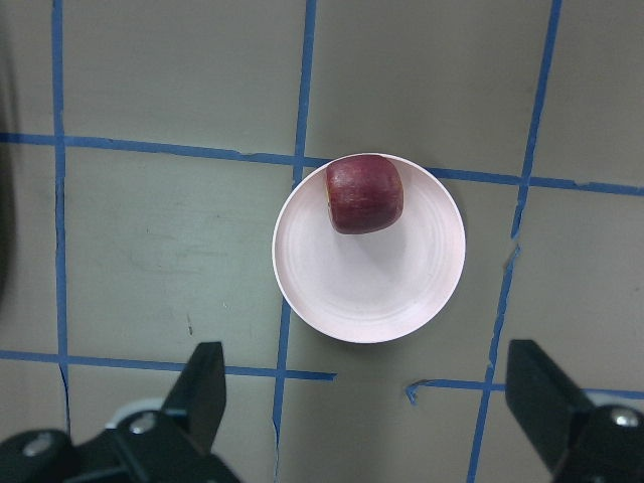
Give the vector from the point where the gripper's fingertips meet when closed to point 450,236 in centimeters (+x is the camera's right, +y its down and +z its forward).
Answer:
(11.2, -4.1, 32.4)

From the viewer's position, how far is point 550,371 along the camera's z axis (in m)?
0.121

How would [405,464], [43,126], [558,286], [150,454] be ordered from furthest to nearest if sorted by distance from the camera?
[405,464] > [558,286] > [43,126] > [150,454]

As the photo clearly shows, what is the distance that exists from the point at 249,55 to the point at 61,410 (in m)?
0.438

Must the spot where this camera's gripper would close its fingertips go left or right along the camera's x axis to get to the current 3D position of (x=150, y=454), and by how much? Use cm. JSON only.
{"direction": "left", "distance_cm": 4.5}

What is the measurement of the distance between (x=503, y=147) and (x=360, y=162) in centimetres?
16.8

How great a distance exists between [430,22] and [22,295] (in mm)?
505

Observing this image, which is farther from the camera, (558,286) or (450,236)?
(558,286)

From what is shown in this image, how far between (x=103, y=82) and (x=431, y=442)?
1.733 feet

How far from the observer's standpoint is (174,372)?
0.523 m

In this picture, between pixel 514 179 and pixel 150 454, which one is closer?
pixel 150 454

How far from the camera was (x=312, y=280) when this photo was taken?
0.498 metres

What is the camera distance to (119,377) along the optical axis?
0.522m

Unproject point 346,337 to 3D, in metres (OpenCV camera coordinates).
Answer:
(0.017, 0.103, 0.494)

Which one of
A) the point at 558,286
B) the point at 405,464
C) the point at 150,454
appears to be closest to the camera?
the point at 150,454

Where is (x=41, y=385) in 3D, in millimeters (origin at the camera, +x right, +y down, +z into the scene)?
(-320, 163, 521)

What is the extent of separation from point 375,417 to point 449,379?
9.5cm

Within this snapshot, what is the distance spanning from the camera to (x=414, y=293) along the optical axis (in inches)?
19.83

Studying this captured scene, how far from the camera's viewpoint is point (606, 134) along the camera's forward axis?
1.600ft

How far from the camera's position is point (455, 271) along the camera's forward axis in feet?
1.590

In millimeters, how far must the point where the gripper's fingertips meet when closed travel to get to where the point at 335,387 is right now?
397

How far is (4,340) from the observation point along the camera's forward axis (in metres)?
0.508

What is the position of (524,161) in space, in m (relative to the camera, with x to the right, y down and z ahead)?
(0.202, -0.081, 0.490)

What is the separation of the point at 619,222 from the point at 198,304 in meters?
0.463

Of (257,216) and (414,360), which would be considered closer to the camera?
(257,216)

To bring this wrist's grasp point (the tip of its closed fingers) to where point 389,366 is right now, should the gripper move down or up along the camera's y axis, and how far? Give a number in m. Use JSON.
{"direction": "down", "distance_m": 0.105}

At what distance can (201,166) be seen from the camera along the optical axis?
478mm
